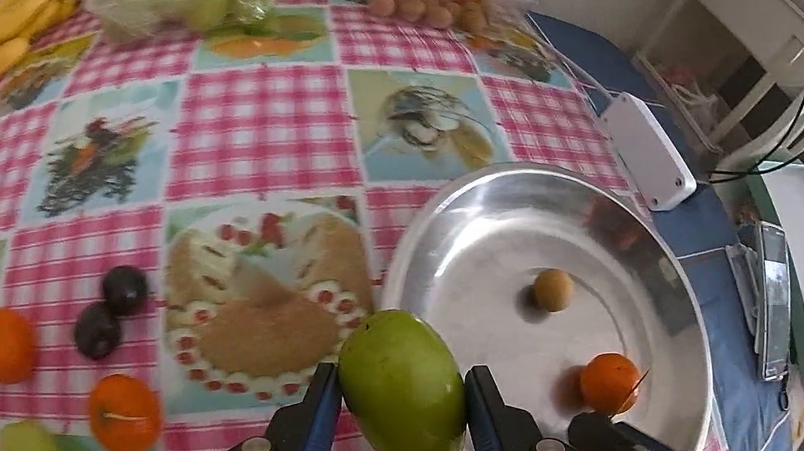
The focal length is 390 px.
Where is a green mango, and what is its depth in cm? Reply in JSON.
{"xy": [400, 378], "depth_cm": 9.9}
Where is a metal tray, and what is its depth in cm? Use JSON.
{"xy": [467, 264], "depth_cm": 22.2}
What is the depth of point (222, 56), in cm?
25.4
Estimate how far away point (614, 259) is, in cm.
24.9
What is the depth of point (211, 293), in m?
0.183
